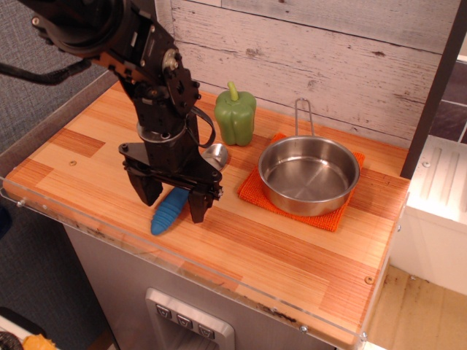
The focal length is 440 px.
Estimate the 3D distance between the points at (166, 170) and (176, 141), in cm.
4.2
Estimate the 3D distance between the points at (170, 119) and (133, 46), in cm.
8.1
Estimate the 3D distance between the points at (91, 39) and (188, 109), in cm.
13.0
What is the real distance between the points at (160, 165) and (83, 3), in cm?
19.0
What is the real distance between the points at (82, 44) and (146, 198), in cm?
21.8
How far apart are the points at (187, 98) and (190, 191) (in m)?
0.090
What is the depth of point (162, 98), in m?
0.331
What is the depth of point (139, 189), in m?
0.424
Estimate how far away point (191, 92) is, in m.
0.349
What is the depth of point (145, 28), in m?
0.275
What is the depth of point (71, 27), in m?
0.229
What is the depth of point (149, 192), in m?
0.438
